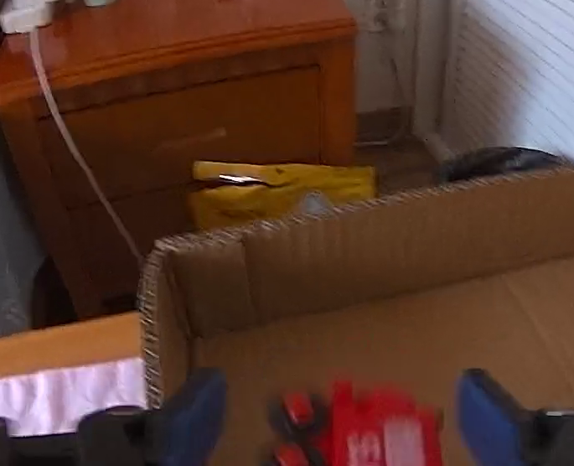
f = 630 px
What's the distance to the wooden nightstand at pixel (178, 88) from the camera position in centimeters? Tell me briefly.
Depth: 75.7 centimeters.

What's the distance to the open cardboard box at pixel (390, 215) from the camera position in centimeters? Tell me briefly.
Depth: 27.4 centimeters.

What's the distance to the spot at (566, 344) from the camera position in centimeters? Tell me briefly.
Depth: 27.5 centimeters.

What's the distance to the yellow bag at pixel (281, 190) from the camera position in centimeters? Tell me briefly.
Depth: 85.6 centimeters.

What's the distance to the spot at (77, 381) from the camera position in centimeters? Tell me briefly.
Depth: 29.3 centimeters.

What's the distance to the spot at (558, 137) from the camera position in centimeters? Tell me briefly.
Depth: 94.4 centimeters.

